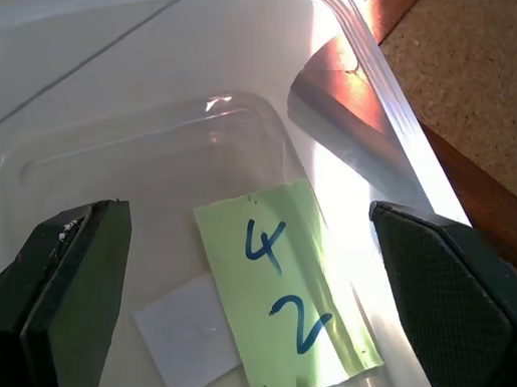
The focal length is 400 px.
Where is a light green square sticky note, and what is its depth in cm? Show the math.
Location: (302, 337)
Edge pixels: (224, 312), (340, 273)
Size in pixels = sqrt((340 - 224)**2 + (312 - 273)**2) = 122 px
Physical size ~ 5.0 cm
Distance = focal length * physical size / size in pixels = 400 * 5.0 / 122 = 16.4 cm
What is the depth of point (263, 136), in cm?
18.1
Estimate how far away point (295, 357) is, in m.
0.151
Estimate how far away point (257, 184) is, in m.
0.174
